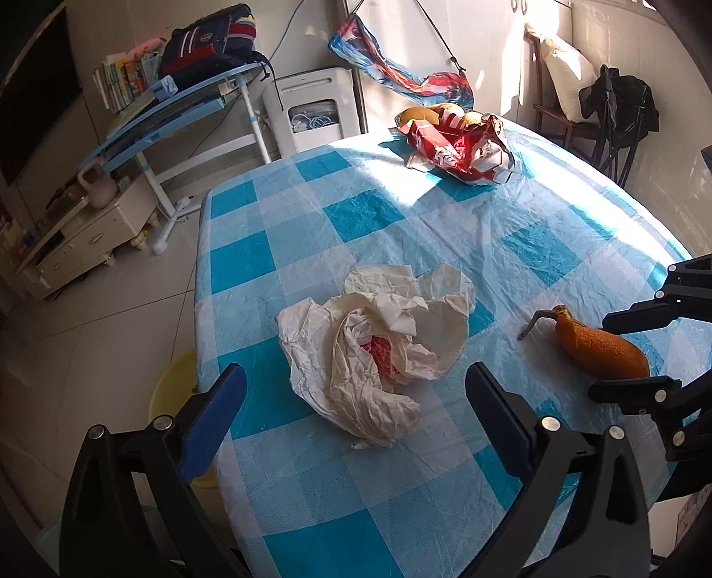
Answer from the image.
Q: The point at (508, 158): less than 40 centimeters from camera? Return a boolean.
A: True
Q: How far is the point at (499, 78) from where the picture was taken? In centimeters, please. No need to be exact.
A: Its depth is about 86 centimeters.
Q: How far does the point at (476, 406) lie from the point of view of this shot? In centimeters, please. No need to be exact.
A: 9 centimeters from the camera.
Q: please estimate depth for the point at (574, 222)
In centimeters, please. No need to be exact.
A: That's 19 centimeters.
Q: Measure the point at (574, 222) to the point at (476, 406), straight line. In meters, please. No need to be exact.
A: About 0.22 meters apart.
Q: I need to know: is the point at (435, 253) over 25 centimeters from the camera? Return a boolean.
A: False
